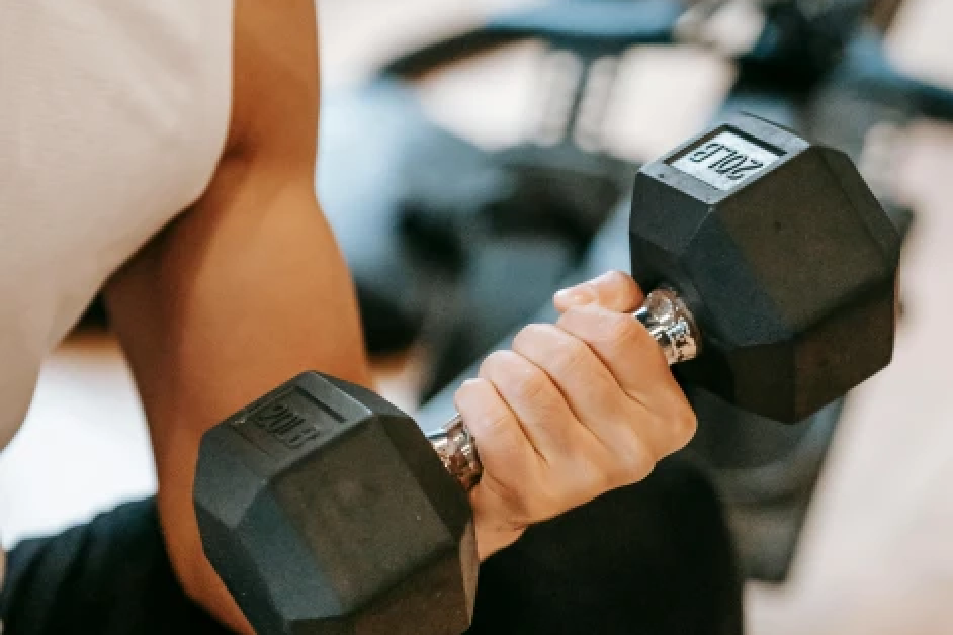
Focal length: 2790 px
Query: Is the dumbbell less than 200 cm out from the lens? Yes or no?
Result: yes
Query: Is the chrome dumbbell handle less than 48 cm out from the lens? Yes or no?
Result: no
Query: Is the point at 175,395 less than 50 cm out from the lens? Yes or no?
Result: no
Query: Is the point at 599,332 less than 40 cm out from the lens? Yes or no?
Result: no
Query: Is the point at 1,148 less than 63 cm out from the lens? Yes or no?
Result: no
